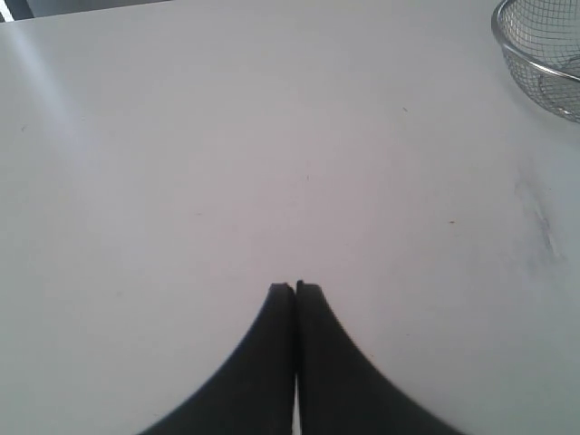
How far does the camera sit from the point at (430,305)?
That's 25.0 centimeters.
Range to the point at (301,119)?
Depth: 39.9 centimeters.
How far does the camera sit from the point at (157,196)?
The camera is 34.0 centimeters from the point at (157,196).
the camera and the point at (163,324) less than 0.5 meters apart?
yes
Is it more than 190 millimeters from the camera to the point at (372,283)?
yes
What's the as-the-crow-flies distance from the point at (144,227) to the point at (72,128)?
About 17.0 centimeters apart.
